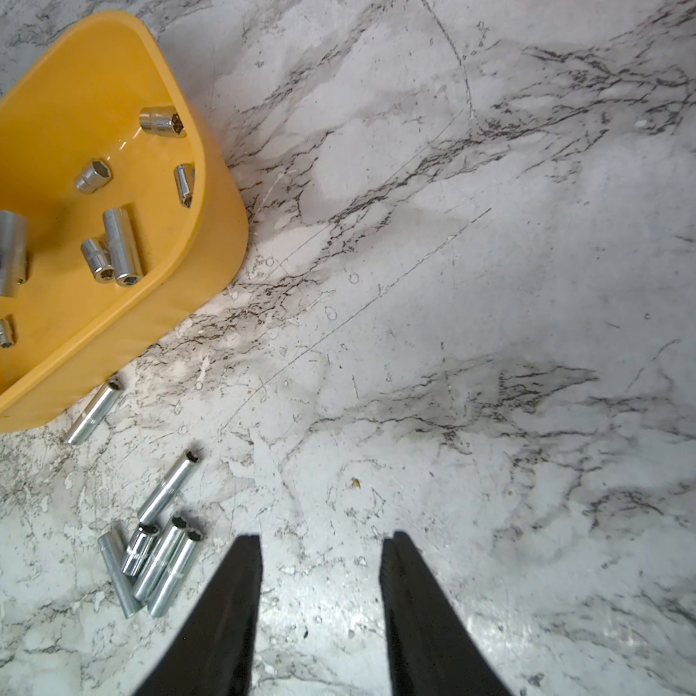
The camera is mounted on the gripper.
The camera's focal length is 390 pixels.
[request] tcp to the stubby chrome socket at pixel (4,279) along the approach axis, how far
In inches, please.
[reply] 8.0 in.
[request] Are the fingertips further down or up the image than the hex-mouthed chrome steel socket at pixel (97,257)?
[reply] Down.
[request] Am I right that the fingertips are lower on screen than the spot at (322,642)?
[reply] Nope.
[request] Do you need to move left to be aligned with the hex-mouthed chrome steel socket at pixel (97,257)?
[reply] Yep.
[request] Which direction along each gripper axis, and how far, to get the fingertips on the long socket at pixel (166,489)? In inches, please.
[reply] 3.6 in left, 3.4 in down and 4.1 in forward.
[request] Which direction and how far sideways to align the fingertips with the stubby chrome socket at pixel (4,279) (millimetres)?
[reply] 230 mm left.
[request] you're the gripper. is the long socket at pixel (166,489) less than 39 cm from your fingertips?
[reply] Yep.
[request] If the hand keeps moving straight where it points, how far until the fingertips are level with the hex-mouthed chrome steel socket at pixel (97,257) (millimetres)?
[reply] 190 mm.
